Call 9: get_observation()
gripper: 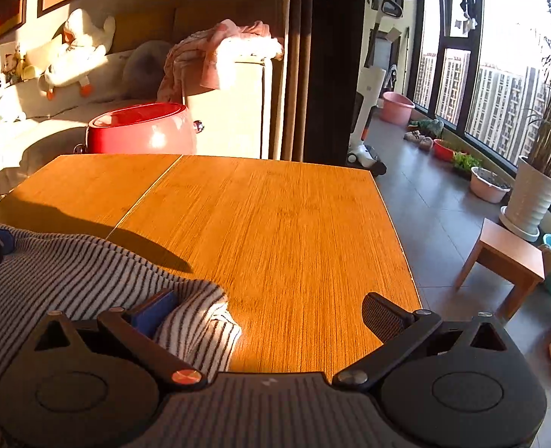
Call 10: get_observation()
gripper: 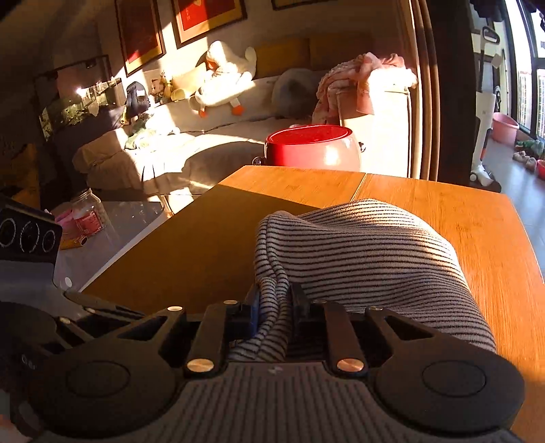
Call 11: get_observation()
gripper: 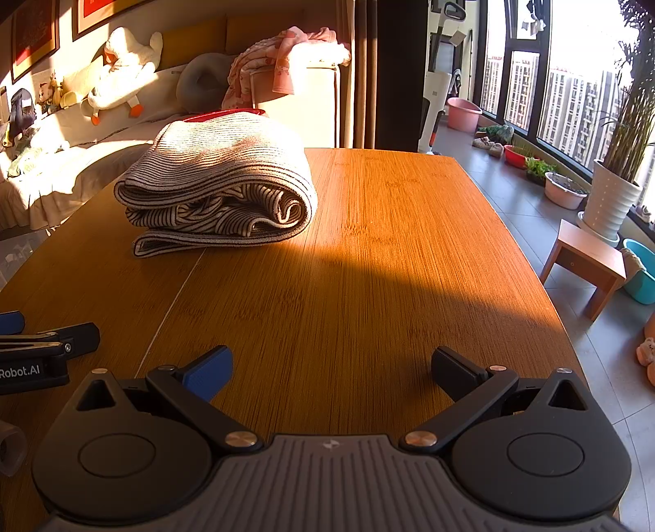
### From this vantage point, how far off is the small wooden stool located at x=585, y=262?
813mm

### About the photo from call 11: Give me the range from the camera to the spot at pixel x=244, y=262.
219mm

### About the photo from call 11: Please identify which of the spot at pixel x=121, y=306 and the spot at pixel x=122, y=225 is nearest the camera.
The spot at pixel x=121, y=306

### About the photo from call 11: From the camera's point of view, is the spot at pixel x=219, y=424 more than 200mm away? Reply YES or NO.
NO

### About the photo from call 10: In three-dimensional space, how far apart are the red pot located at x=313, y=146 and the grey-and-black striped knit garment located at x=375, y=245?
435mm

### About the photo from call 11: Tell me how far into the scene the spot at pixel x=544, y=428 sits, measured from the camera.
50mm

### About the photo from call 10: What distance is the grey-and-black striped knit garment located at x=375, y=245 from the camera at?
138mm

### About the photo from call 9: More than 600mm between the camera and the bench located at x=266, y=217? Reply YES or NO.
NO

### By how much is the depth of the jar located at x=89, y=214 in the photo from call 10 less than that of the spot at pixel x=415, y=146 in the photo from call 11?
692mm

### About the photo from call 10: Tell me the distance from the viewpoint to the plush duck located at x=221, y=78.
1492mm

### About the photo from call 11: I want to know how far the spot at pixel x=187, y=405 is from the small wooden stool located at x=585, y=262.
1212mm

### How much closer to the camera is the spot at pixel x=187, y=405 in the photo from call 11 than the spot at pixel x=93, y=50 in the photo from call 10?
1776mm

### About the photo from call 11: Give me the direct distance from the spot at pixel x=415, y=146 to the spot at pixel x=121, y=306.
1453mm

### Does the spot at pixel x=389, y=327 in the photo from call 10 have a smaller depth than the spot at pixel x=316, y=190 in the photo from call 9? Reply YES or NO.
YES

